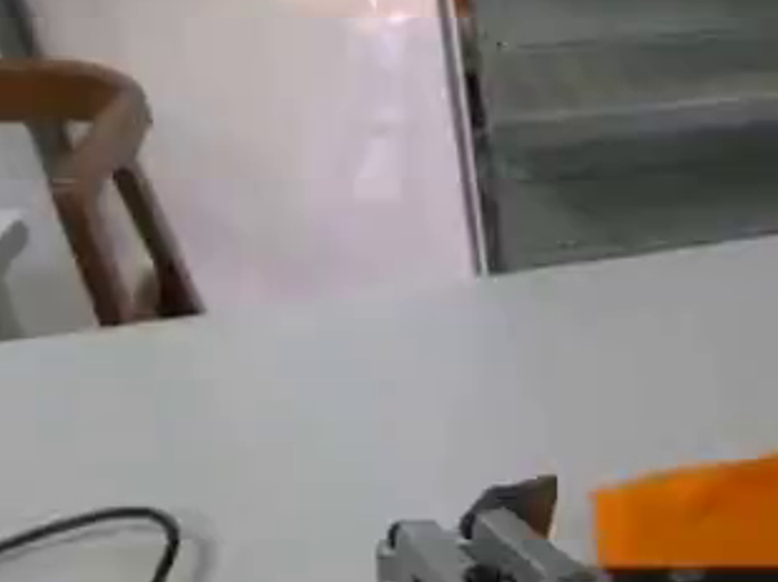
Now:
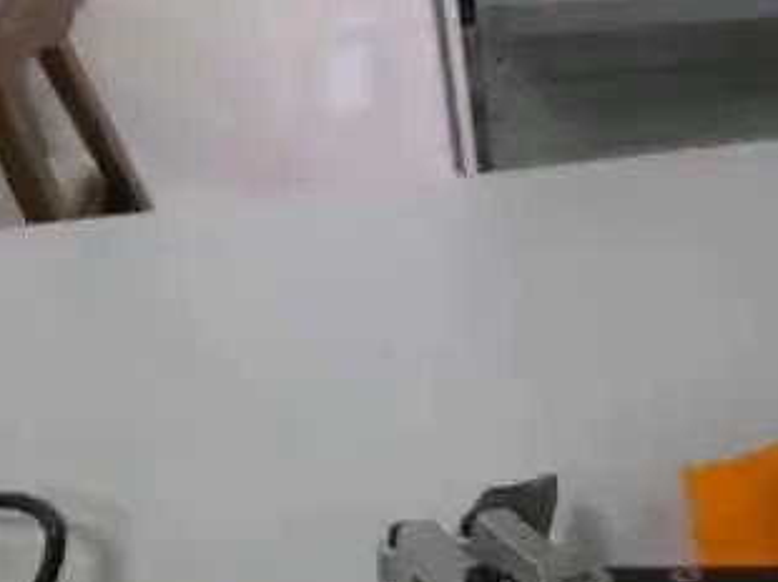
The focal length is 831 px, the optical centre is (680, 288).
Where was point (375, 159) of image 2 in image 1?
[401, 253]
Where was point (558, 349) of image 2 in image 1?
[525, 410]
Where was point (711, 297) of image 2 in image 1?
[646, 369]
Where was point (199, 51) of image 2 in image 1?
[246, 161]
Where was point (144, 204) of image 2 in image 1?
[198, 306]
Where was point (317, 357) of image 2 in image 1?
[347, 418]
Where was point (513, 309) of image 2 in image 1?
[494, 381]
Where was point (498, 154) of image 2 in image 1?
[512, 247]
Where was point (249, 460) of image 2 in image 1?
[298, 490]
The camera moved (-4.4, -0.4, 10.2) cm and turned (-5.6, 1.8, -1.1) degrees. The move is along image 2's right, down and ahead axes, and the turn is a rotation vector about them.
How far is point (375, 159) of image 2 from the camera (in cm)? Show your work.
In image 1: (401, 253)
Lens distortion: small
With the camera's turn undone = (401, 253) rotated by (5.6, -1.8, 1.1) degrees = (370, 164)
Parallax in x = 370 - 375 = -5 px, too small to triangulate
Estimated depth ≈ 153.2 cm
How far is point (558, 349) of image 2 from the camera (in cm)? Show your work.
In image 1: (525, 410)
Lens distortion: small
With the camera's turn undone = (525, 410) rotated by (5.6, -1.8, 1.1) degrees = (498, 325)
Parallax in x = 498 - 558 = -60 px
Pixels from centre = 498 - 680 = -182 px
Depth = (focal length * move right - pixels from centre * move ahead) / parallax = (831 * (-4.4) - (-182) * 10.2) / (-60) = (-3656.4 - (-1856.4)) / (-60) = -1800 / (-60) = 30.0 cm
